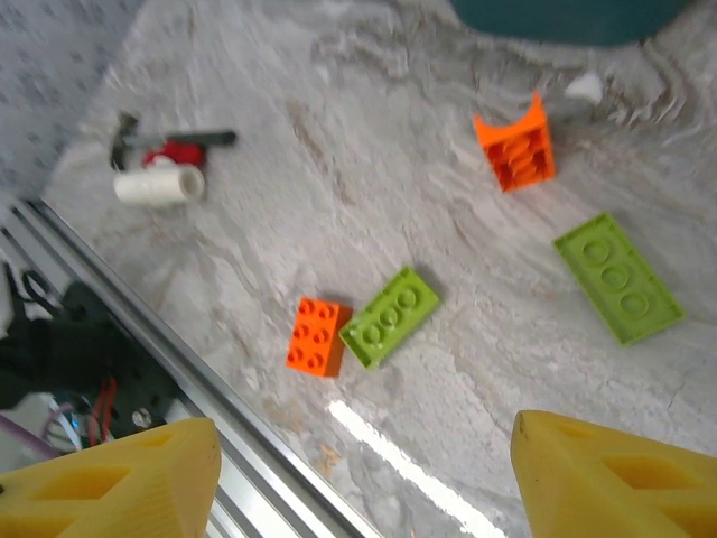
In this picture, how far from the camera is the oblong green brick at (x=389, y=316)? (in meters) Approx. 0.275m.
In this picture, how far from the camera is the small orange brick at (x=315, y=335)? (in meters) Approx. 0.282m.
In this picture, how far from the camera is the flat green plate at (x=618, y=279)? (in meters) Approx. 0.220m.
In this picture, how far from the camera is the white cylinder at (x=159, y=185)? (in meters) Approx. 0.376m.
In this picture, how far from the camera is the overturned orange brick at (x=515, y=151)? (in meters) Approx. 0.226m.
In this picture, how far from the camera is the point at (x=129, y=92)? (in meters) Approx. 0.494m.
